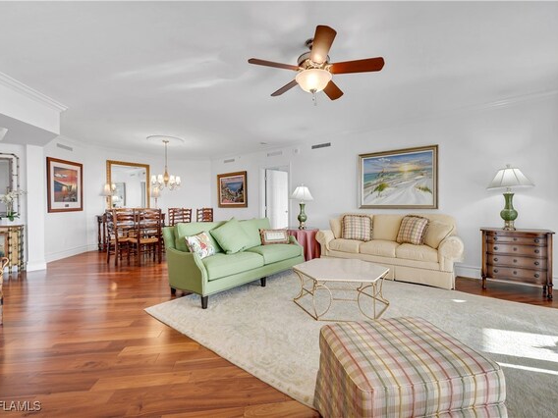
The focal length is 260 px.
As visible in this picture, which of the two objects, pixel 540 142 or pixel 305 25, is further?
pixel 540 142

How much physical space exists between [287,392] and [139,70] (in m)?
3.21

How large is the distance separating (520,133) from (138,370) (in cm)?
510

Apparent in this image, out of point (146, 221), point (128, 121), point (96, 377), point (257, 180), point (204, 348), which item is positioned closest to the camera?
point (96, 377)

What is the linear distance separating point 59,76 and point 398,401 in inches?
160

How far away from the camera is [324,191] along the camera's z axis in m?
5.66

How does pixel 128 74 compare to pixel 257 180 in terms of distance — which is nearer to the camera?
pixel 128 74

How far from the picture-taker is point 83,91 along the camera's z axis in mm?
3325

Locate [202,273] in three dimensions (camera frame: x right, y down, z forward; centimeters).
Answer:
(-80, 68, 283)

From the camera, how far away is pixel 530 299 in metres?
2.98

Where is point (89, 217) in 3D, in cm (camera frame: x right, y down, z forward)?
(-451, 20, 645)

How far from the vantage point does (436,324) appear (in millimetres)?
2424

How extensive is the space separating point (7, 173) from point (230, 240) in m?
4.20

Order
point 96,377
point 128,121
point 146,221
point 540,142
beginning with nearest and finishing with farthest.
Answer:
point 96,377
point 540,142
point 128,121
point 146,221

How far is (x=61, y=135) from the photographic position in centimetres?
543

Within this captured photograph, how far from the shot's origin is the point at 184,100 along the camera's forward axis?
358 cm

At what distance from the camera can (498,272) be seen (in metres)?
3.32

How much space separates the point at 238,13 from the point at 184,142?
14.7ft

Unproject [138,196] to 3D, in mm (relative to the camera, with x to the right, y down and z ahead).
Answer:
(-4808, -424, 9184)

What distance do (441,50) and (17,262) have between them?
660 centimetres

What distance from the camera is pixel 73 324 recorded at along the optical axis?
8.40 feet

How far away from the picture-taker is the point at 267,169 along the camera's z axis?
22.8 feet

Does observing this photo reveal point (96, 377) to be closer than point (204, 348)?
Yes
